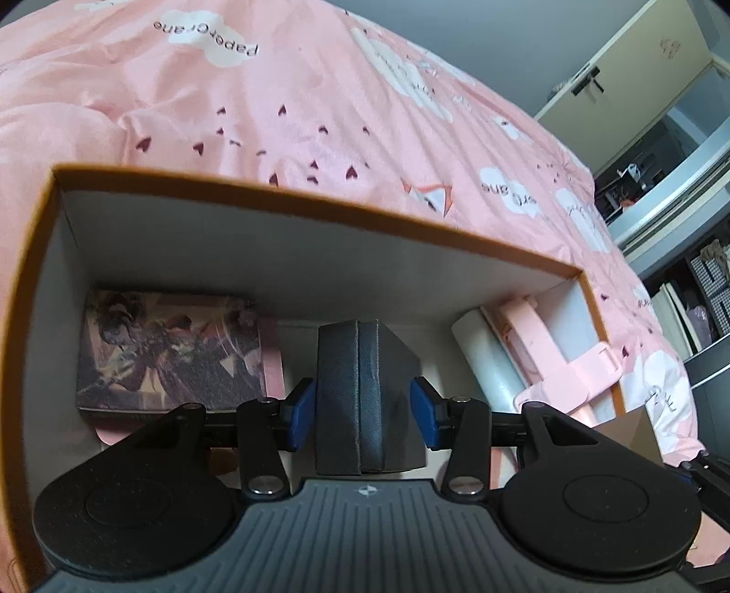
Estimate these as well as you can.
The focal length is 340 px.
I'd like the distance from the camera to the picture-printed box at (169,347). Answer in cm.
13.1 centimeters
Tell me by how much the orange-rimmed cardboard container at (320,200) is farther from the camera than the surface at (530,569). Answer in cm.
7.4 centimeters
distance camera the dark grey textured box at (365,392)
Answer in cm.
13.0 centimeters
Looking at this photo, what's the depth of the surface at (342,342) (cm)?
14.0 centimeters
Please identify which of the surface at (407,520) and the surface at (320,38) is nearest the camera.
the surface at (407,520)
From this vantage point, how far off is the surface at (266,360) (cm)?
17.6 centimeters
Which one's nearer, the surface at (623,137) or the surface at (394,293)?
the surface at (394,293)
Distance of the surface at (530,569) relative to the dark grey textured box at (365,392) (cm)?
9.6 centimeters
